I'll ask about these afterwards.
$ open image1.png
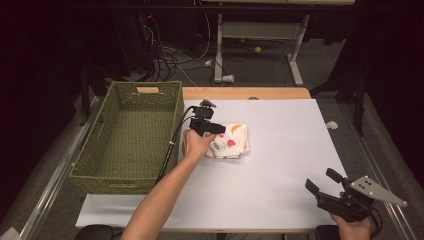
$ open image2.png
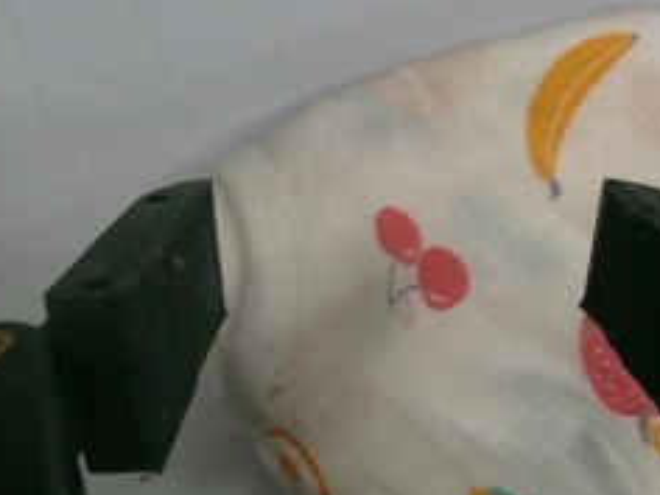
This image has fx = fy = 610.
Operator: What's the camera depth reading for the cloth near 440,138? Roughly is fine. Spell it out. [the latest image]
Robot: fourteen centimetres
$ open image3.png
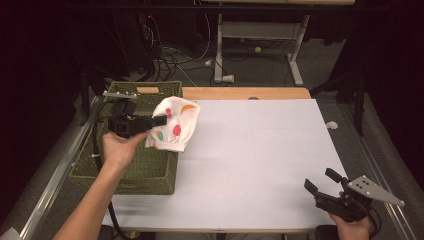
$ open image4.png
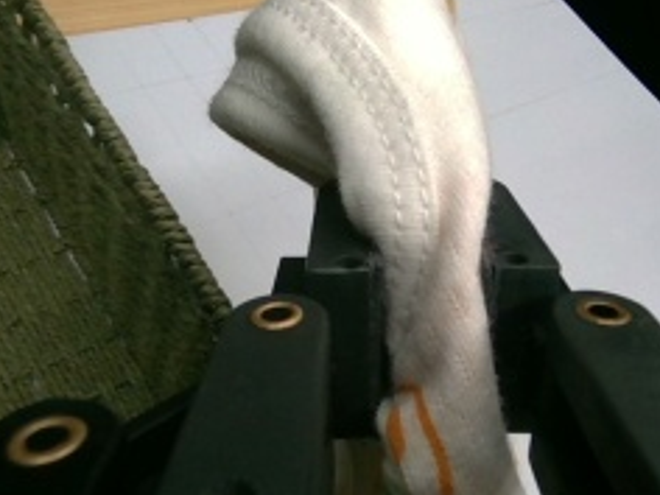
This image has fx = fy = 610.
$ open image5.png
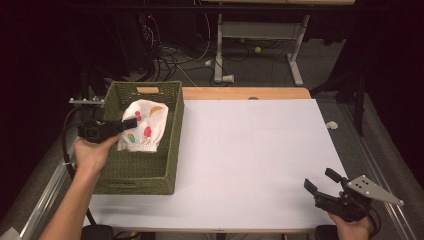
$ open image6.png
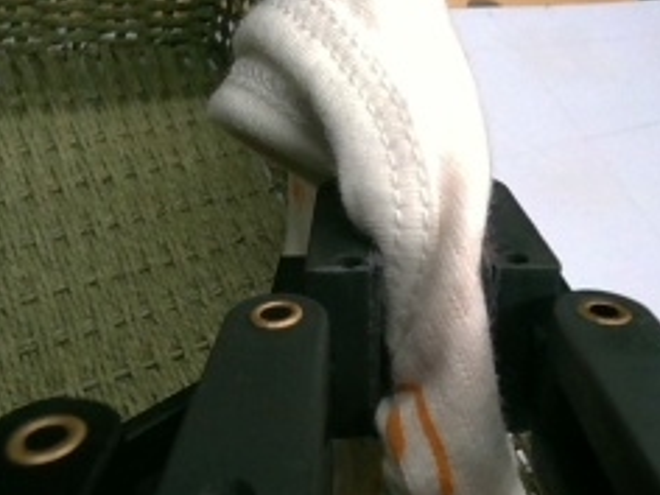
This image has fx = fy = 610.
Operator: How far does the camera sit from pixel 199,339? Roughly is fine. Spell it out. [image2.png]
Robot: ten centimetres
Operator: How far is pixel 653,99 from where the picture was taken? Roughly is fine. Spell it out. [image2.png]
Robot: fifteen centimetres
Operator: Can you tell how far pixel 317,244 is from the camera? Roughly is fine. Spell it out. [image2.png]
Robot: thirteen centimetres
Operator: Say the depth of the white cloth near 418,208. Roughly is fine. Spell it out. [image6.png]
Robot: nine centimetres
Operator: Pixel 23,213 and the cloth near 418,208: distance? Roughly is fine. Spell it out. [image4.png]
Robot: twenty-six centimetres
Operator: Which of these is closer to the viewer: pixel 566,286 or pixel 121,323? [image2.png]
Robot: pixel 121,323
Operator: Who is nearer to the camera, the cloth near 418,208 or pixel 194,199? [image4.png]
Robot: the cloth near 418,208
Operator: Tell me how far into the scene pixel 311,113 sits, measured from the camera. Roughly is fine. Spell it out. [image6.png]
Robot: ten centimetres
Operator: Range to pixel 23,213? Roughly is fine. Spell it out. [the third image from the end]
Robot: thirty centimetres
